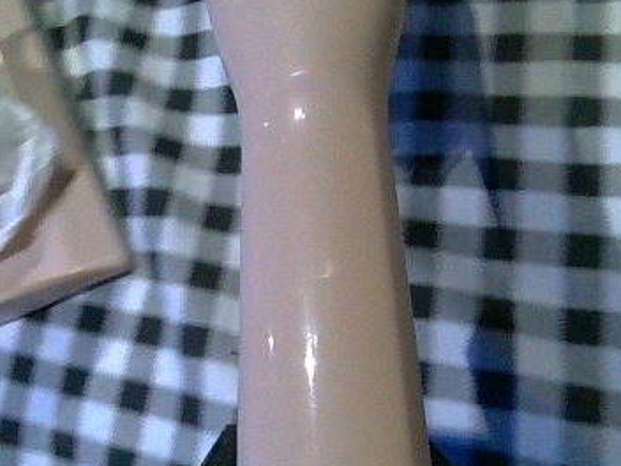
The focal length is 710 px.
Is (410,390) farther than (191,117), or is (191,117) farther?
(191,117)

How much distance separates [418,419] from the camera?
0.084 m

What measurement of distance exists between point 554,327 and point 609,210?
0.117 feet

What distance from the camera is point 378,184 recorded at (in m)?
0.097

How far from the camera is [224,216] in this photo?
0.691ft

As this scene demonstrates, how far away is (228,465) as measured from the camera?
86 mm

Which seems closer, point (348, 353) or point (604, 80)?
point (348, 353)

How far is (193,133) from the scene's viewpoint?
0.732 feet

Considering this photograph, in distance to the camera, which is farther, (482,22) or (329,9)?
(482,22)

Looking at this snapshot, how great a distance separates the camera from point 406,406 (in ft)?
0.271

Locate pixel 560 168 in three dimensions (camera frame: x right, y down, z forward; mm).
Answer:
(68, -17, 200)

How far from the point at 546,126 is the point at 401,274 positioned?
0.130 metres

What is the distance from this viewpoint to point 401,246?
0.316 feet

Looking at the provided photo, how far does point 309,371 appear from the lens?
0.267 ft

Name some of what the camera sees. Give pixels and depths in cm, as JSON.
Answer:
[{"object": "pink brush handle", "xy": [314, 217], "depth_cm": 9.2}]

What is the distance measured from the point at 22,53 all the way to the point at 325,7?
0.532 feet

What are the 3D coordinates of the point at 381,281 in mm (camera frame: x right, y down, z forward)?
(9, 6, 89)

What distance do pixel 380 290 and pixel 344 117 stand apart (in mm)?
26
